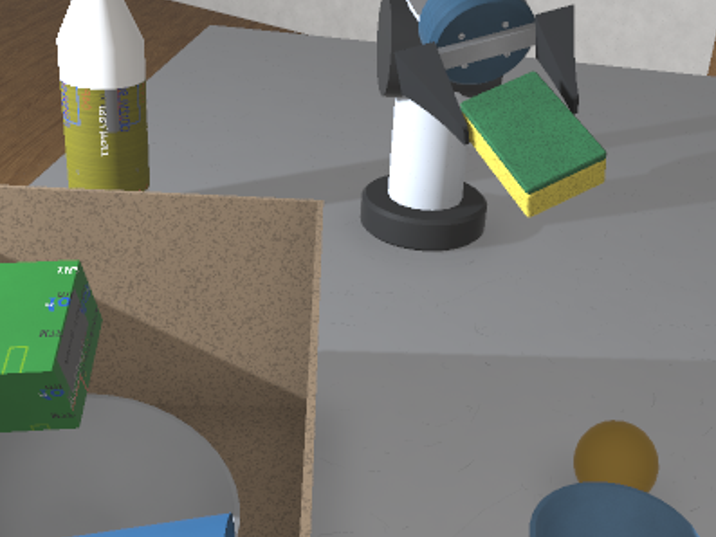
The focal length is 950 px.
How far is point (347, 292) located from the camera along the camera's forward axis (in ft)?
2.871

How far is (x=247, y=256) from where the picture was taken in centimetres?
65.3

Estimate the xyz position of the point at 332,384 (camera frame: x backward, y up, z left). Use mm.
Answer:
(-745, -90, 19)

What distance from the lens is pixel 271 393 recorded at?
70.6 cm

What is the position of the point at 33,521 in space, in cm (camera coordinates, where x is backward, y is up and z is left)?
(-52.7, -13.4, 17.1)

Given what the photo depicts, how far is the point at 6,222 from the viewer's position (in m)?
0.638

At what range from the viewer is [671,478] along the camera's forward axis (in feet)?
2.168

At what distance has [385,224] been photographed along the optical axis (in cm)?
95.9

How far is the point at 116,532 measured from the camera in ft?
1.364

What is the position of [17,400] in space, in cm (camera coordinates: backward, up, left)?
(-48.2, -6.4, 16.5)

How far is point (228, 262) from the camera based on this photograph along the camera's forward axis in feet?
2.148

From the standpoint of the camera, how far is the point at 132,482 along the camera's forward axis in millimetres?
560
